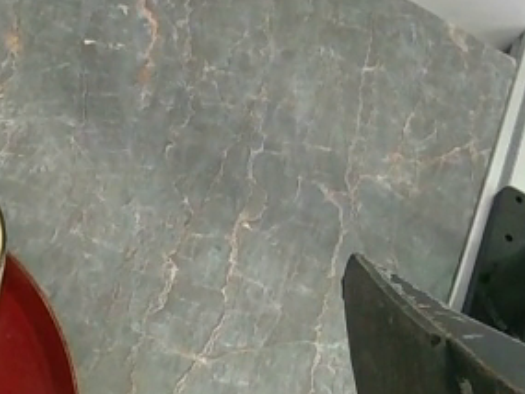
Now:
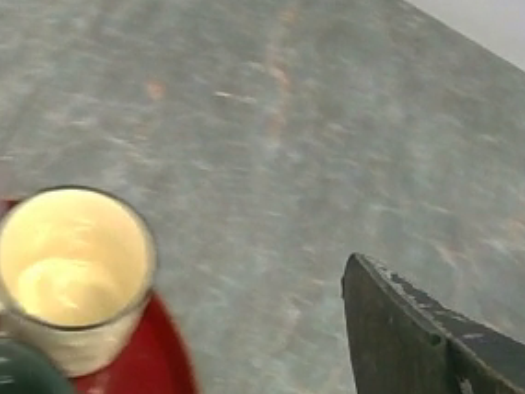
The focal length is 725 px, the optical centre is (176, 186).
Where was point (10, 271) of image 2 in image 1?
out of view
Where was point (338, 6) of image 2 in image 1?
out of view
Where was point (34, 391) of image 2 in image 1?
out of view
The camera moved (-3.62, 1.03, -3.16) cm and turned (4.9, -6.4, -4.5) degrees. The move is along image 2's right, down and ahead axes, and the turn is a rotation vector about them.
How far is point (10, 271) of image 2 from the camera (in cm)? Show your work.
In image 1: out of view, so can't triangulate
Estimated depth ≈ 39.7 cm
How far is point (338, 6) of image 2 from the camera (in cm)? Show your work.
In image 1: out of view, so can't triangulate
Estimated depth ≈ 68.7 cm
